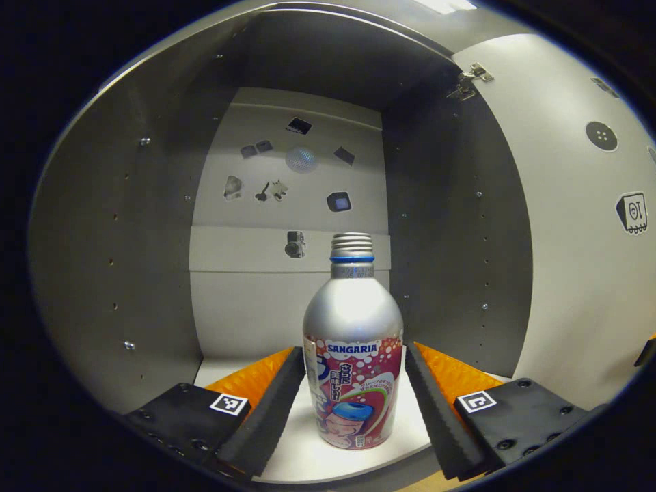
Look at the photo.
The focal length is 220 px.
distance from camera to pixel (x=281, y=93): 38.2 cm
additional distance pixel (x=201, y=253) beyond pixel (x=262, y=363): 18.3 cm
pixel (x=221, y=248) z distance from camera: 31.3 cm
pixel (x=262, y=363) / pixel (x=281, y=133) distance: 42.9 cm
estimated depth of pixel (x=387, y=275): 40.2 cm
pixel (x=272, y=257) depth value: 34.0 cm
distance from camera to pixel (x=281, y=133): 37.7 cm
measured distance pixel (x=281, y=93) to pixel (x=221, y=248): 40.8 cm
